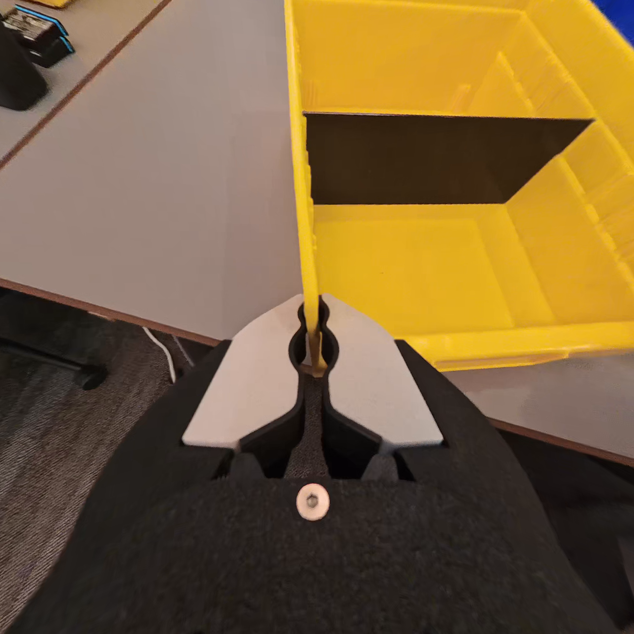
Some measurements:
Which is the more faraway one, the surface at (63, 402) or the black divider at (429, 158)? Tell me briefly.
The surface at (63, 402) lies farther out.
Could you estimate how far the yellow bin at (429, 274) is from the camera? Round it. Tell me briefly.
22 cm or so.
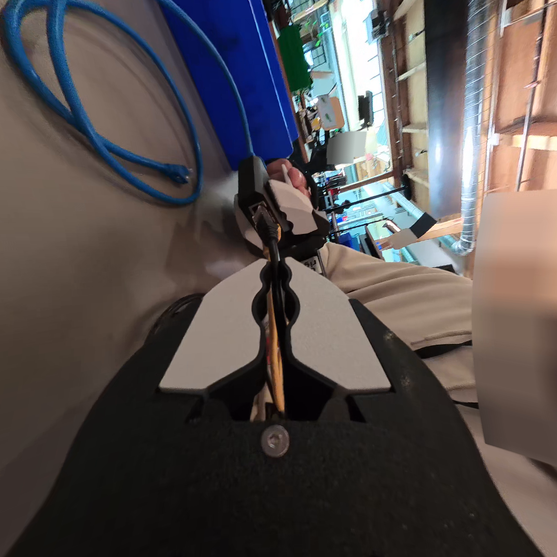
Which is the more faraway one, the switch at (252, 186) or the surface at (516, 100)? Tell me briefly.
The surface at (516, 100) lies farther out.
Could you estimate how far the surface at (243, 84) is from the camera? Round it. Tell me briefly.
30 cm or so.
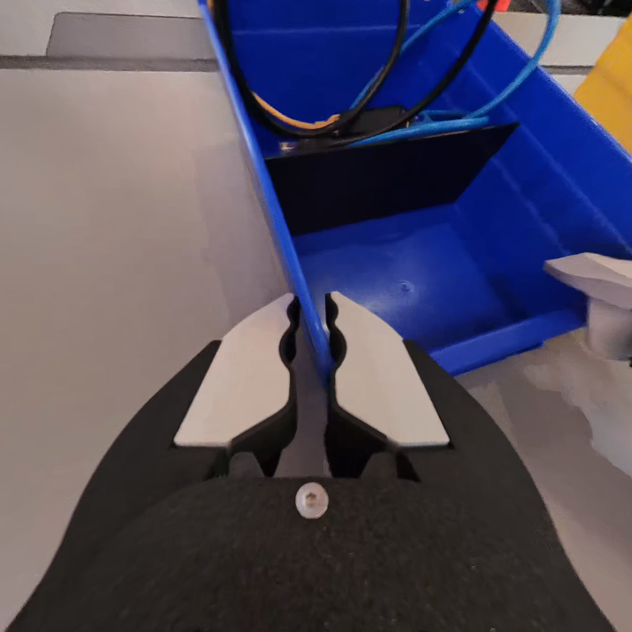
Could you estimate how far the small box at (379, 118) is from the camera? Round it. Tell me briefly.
23 cm or so.
